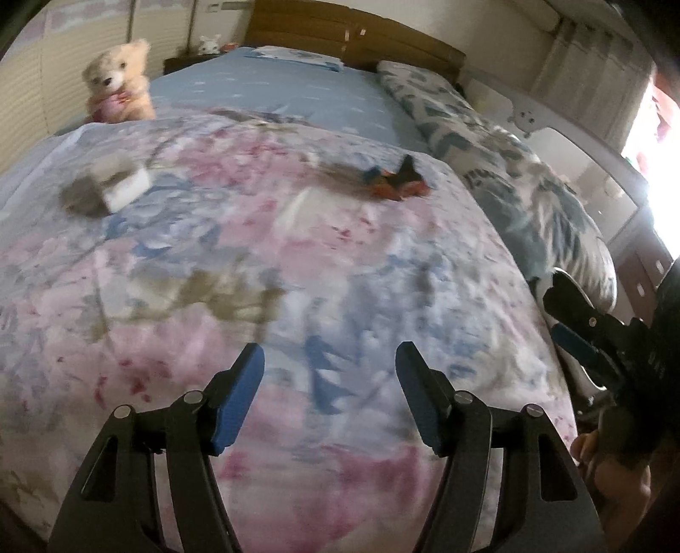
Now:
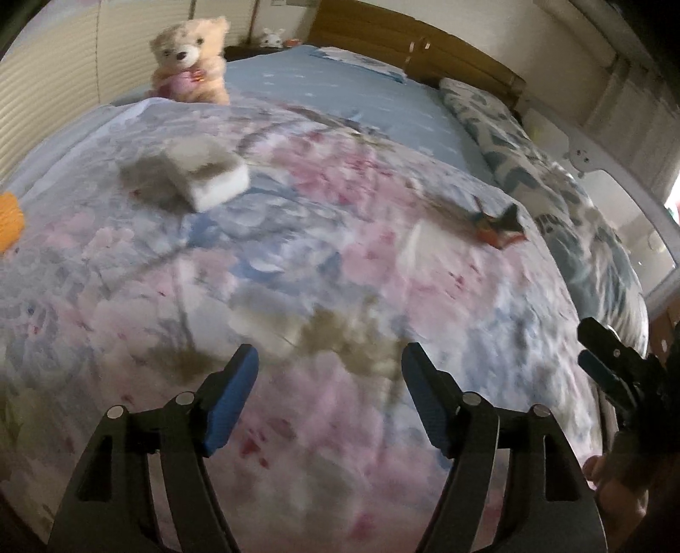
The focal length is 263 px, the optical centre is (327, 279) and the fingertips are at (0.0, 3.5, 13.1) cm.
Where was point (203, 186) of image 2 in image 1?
[112, 191]
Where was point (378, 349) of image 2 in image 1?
[245, 297]
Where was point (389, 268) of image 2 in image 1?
[265, 230]
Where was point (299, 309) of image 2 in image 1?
[180, 273]
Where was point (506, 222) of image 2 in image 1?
[405, 175]
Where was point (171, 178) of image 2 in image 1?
[96, 190]
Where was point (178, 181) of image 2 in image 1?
[98, 192]
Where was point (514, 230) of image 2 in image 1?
[411, 180]
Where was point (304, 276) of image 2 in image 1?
[188, 247]
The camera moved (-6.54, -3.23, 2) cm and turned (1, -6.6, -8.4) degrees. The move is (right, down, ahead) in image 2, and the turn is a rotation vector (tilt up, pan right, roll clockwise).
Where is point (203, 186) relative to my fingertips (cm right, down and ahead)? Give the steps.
Same point in image 1: (112, 191)
Lens distortion: too large to triangulate
Estimated depth ≈ 16.0 cm
Right of the camera ≈ -8.6 cm
Down from the camera ≈ -6.4 cm
Offset = (right, down, depth) - fingertips = (-8.6, -6.4, 16.0) - (0.0, 3.5, 13.1) = (-8.6, -9.9, 2.9) cm
Between the fingers? no
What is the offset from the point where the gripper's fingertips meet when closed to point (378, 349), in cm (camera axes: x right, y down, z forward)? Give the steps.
Same point in image 1: (245, 297)
Lens distortion: small
With the camera's turn undone = (245, 297) rotated by (-1, 6.6, 8.4) degrees = (275, 291)
Parallax in x = 275 - 378 = -103 px
Pixels from centre = 275 - 327 = -52 px
Depth = (focal length * move right - pixels from centre * move ahead) / parallax = (263 * (-6.54) - (-52) * 2) / (-103) = (-1720.02 - (-104)) / (-103) = -1616.02 / (-103) = 15.7 cm
Right of the camera ≈ 3.2 cm
Down from the camera ≈ 4.3 cm
Offset = (right, down, depth) - fingertips = (3.2, 4.3, 15.7) - (0.0, 3.5, 13.1) = (3.2, 0.8, 2.6) cm
Between the fingers? no
